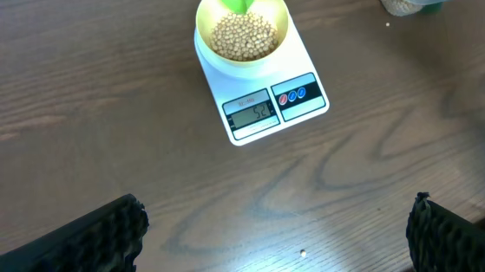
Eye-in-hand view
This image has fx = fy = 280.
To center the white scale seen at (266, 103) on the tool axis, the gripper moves 1.9 cm left and 8.7 cm down.
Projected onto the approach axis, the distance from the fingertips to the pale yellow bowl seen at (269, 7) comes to 33.6 cm.
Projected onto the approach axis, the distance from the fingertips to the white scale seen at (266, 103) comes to 29.4 cm.
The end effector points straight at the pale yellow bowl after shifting 1.5 cm left and 3.7 cm up.
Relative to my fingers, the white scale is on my left.
